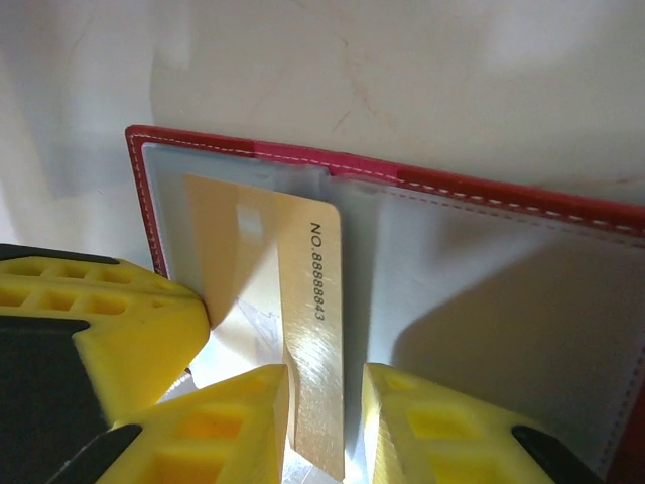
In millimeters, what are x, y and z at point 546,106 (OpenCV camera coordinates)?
(35, -21, 60)

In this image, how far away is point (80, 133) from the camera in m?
0.171

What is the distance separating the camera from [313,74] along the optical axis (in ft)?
0.279

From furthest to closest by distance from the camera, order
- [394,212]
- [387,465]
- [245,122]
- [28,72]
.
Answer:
[28,72] → [245,122] → [394,212] → [387,465]

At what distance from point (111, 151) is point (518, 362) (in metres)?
0.159

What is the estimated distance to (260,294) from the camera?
112mm

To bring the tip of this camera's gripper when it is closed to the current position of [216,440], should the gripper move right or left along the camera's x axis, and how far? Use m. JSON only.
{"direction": "left", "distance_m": 0.017}

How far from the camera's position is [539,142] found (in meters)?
0.063

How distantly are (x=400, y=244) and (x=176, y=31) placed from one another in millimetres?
85

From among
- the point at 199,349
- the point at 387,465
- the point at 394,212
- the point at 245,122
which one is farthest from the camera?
the point at 199,349

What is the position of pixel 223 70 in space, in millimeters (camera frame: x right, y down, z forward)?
(-25, -45, 102)

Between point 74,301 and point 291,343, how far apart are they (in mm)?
62

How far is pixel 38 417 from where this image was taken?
0.318ft

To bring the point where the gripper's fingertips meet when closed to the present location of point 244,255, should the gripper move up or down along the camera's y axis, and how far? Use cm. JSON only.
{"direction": "up", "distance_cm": 3.0}

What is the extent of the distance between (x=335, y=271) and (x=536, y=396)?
47 mm

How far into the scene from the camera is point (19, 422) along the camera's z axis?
0.315 feet

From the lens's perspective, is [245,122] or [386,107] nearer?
[386,107]

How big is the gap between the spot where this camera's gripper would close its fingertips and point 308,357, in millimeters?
14

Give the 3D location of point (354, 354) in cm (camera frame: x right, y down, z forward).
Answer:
(0.9, 3.0, 10.4)

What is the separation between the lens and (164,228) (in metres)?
0.137

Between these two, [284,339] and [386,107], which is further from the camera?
[284,339]

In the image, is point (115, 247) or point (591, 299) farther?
point (115, 247)

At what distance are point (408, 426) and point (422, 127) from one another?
0.052m

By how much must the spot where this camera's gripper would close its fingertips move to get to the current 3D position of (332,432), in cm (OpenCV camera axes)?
(0.2, 2.0, 1.8)

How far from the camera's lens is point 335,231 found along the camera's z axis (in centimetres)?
8.6

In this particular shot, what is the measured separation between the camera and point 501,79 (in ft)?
0.207

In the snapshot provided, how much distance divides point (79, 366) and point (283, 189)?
6.7 cm
